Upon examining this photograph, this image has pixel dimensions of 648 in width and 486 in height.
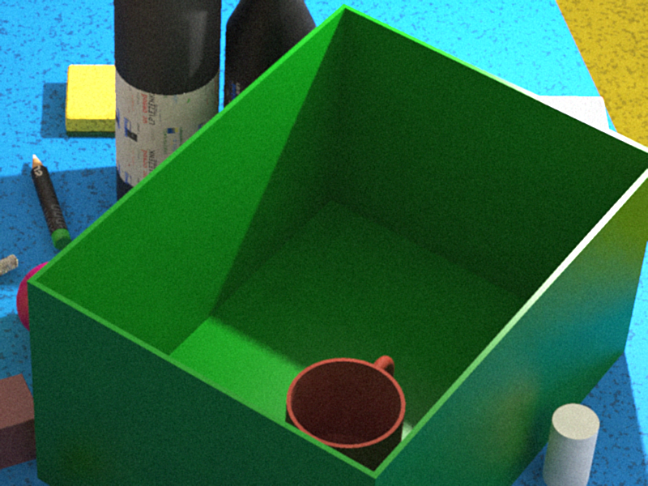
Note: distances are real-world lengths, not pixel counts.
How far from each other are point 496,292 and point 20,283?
15.85 inches

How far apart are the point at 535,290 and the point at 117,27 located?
41.2 centimetres

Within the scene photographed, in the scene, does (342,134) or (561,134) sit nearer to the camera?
(561,134)

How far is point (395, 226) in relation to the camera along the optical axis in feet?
6.648

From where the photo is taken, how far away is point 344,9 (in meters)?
1.906

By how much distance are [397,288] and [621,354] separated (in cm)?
19.7

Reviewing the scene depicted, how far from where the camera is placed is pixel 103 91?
2111 millimetres

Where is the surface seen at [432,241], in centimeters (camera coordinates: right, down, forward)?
(9.4, -0.1, 200.9)

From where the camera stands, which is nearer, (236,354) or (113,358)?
(113,358)

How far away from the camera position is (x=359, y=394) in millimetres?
1825

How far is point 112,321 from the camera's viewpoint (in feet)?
5.914

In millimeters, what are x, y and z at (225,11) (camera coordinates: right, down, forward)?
(-94, -221, 2240)

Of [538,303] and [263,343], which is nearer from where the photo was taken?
[538,303]

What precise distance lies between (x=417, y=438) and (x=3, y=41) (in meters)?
0.772

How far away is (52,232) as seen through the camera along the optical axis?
199.8cm

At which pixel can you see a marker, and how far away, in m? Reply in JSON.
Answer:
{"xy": [49, 205], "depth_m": 2.017}

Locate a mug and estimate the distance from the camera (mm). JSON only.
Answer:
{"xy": [349, 407], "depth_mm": 1838}

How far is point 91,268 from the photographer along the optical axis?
1.733 m

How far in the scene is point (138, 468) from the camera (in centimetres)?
172.5
